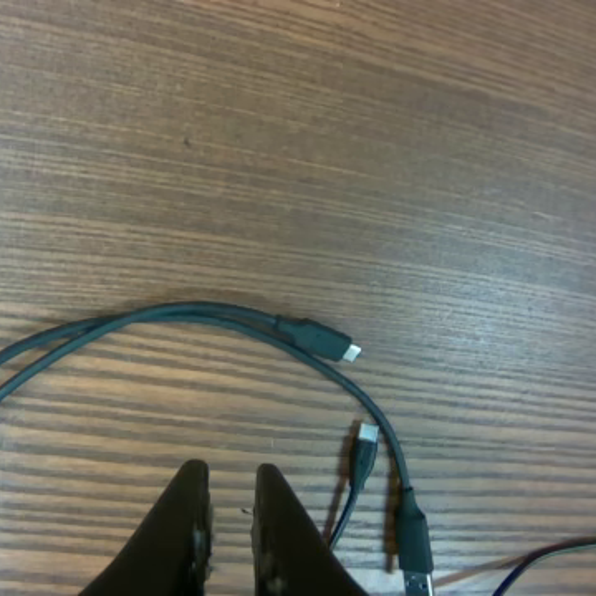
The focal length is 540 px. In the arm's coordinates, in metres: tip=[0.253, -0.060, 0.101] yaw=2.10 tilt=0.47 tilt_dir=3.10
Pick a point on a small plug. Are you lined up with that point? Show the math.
Small plug: pixel (338, 345)
Where the gripper would land: (156, 368)
Gap right in the picture ≈ 0.073 m
Gap up in the picture ≈ 0.007 m
Picture right, in the arm's axes = (cos(yaw), sin(yaw)) = (cos(2.10), sin(2.10)) = (-0.505, 0.863)
Picture up, in the arm's axes = (-sin(yaw), cos(yaw)) = (-0.863, -0.505)
Move = gap right * picture right + gap up * picture up = 0.073 * (-0.505, 0.863) + 0.007 * (-0.863, -0.505) = (-0.043, 0.059) m
Goal = tip + move = (0.253, -0.060) + (-0.043, 0.059) = (0.210, -0.001) m
Length of the move = sqrt((-0.043)^2 + 0.059^2) = 0.073 m
Lined up (within 0.02 m)? 0.073 >= 0.02, so no
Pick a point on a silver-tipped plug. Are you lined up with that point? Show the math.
Silver-tipped plug: pixel (365, 437)
Where the gripper would land: (156, 368)
Gap right in the picture ≈ 0.090 m
Gap up in the picture ≈ -0.034 m
Picture right, in the arm's axes = (cos(yaw), sin(yaw)) = (cos(2.10), sin(2.10)) = (-0.505, 0.863)
Picture up, in the arm's axes = (-sin(yaw), cos(yaw)) = (-0.863, -0.505)
Move = gap right * picture right + gap up * picture up = 0.090 * (-0.505, 0.863) + (-0.034) * (-0.863, -0.505) = (-0.016, 0.095) m
Goal = tip + move = (0.253, -0.060) + (-0.016, 0.095) = (0.237, 0.035) m
Length of the move = sqrt((-0.016)^2 + 0.095^2) = 0.096 m
Lined up (within 0.02 m)? 0.096 >= 0.02, so no
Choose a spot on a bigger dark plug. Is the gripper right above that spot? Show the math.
Bigger dark plug: pixel (413, 542)
Where the gripper would land: (156, 368)
Gap right in the picture ≈ 0.111 m
Gap up in the picture ≈ -0.081 m
Picture right, in the arm's axes = (cos(yaw), sin(yaw)) = (cos(2.10), sin(2.10)) = (-0.505, 0.863)
Picture up, in the arm's axes = (-sin(yaw), cos(yaw)) = (-0.863, -0.505)
Move = gap right * picture right + gap up * picture up = 0.111 * (-0.505, 0.863) + (-0.081) * (-0.863, -0.505) = (0.014, 0.137) m
Goal = tip + move = (0.253, -0.060) + (0.014, 0.137) = (0.267, 0.077) m
Length of the move = sqrt(0.014^2 + 0.137^2) = 0.138 m
Lined up (within 0.02 m)? 0.138 >= 0.02, so no
